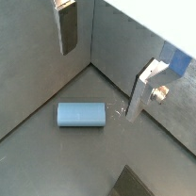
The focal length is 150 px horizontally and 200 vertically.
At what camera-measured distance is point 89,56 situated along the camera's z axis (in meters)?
0.407

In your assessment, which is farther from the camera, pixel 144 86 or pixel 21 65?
pixel 21 65

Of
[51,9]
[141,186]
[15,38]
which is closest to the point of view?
[141,186]

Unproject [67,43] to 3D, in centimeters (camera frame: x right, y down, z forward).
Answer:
(-3.2, -4.3, 15.4)

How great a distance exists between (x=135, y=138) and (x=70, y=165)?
0.142 m

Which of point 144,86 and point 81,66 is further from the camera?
point 81,66

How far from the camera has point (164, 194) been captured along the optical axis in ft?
0.871

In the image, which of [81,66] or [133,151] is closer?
[133,151]

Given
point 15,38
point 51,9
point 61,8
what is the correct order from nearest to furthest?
point 61,8 < point 15,38 < point 51,9

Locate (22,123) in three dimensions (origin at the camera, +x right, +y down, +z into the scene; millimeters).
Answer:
(-168, 43, 313)

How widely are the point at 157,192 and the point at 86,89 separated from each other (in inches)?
8.93

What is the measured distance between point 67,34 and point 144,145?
239 mm

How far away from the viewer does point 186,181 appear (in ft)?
0.920

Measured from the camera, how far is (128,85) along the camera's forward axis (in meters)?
0.361

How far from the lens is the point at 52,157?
28.4cm

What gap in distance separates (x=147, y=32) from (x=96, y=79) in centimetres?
14.6

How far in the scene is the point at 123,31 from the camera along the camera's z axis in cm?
37.2

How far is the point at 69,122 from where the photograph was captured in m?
0.301

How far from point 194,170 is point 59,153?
264 mm

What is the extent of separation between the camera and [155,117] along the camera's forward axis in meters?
0.331

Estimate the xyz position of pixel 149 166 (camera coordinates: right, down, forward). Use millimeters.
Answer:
(99, 100, 289)

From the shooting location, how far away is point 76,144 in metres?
0.300

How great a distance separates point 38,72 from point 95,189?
22.2 centimetres
